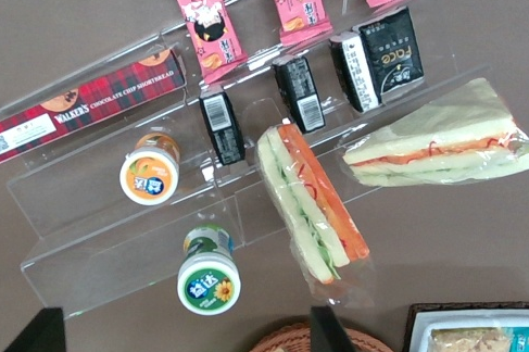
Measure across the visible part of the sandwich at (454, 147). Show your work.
Real size ≈ 12.0 cm
Endpoints: (384, 185), (512, 118)
Apparent size = √((512 − 384)² + (185 − 118)²) = 144 px
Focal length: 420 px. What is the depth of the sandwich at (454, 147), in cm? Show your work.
Depth = focal length × real size / apparent size = 420 × 12.0 / 144 = 35.0 cm
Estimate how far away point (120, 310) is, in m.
0.635
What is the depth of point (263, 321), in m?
0.645
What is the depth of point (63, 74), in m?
0.532
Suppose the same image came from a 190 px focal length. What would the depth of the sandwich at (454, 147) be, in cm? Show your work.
Depth = focal length × real size / apparent size = 190 × 12.0 / 144 = 15.8 cm
